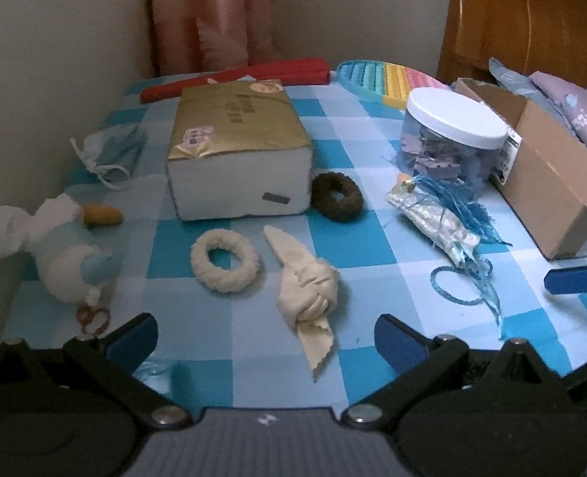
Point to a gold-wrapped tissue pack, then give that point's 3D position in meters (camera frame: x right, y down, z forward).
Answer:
(237, 148), at (-0.033, -0.054, 0.194)

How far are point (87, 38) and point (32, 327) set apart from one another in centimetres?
31.2

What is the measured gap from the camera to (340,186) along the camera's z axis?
0.253 metres

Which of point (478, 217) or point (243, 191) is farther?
point (478, 217)

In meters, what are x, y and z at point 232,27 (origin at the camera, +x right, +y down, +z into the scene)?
(-0.096, -0.353, 0.472)

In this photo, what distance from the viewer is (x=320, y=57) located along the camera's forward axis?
105.8cm

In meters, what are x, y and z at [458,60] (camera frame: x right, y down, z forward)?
(0.576, -0.604, 0.923)

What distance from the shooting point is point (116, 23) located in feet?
1.129

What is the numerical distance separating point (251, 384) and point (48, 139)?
25.9cm

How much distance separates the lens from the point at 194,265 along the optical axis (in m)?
0.189

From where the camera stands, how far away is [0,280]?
0.515 feet

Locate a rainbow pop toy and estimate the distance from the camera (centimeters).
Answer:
(387, 78), 46.6 centimeters

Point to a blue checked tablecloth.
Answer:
[226, 367]

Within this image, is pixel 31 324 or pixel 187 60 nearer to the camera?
pixel 31 324

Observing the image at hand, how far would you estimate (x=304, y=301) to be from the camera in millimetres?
162

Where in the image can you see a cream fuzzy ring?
(225, 266)

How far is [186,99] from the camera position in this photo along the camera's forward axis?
0.247 m

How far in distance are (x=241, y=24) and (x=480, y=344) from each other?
562mm

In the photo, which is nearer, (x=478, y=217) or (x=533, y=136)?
(x=478, y=217)

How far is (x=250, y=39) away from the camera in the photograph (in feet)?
1.839

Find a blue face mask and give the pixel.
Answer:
(114, 150)

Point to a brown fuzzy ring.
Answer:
[336,197]

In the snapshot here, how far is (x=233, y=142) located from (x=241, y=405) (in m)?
0.149
